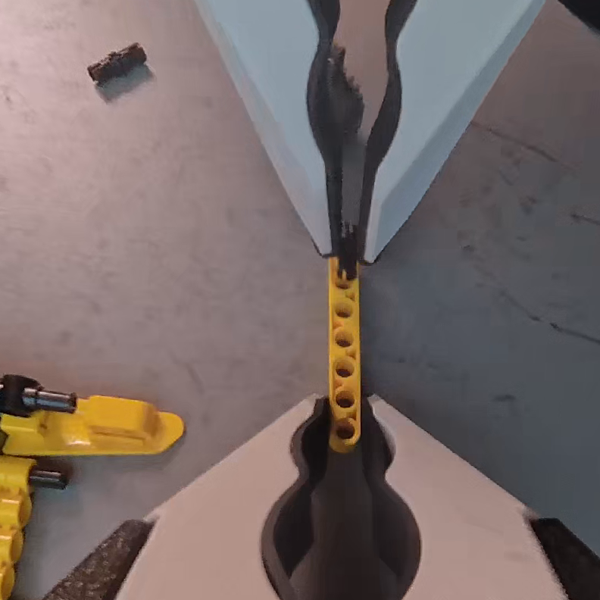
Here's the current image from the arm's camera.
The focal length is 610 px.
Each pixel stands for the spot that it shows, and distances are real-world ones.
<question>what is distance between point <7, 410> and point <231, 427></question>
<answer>49 millimeters.</answer>
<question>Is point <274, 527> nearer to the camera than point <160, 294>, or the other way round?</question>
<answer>Point <274, 527>.</answer>
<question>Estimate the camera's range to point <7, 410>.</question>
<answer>136 millimeters.</answer>
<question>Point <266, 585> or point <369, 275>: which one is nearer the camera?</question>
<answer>Point <266, 585>.</answer>
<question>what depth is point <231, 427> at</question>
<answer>151 millimeters.</answer>
